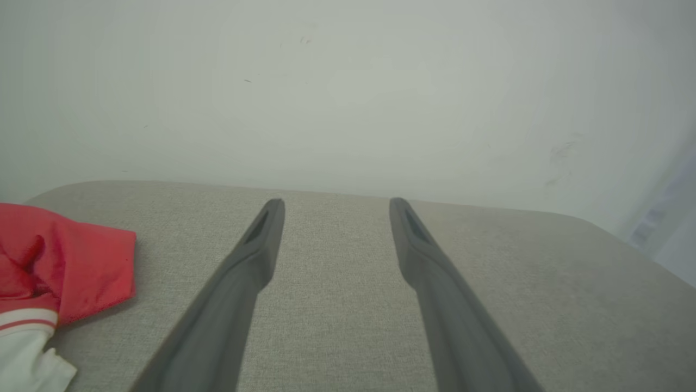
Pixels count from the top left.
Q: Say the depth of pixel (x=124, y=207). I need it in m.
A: 0.361 m.
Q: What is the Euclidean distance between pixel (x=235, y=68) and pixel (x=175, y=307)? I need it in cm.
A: 46.4 cm.
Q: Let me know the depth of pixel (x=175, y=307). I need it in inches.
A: 9.3 in.
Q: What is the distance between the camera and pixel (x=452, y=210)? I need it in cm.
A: 51.2 cm.
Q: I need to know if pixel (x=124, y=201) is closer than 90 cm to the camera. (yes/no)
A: Yes.
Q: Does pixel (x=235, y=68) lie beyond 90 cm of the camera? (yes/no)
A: No.
